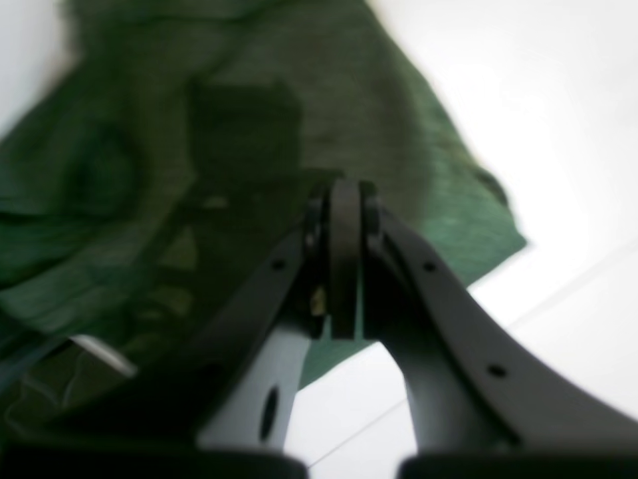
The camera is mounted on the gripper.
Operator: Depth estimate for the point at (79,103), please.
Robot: 17.3 cm
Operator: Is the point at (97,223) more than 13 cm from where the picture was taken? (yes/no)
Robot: Yes
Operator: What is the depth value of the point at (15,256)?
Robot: 19.3 cm
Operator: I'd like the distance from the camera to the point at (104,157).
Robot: 18.0 cm
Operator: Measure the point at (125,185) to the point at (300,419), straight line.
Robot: 18.3 cm
